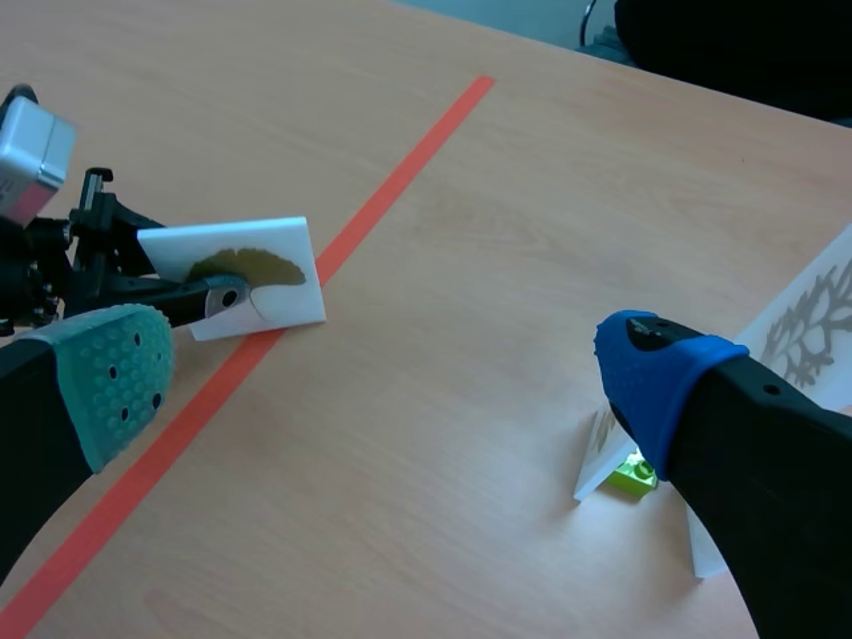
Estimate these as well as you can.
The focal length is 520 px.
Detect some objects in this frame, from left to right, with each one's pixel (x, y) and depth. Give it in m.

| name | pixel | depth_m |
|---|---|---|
| red tape strip | [52, 579] | 0.274 |
| green toy brick | [634, 475] | 0.296 |

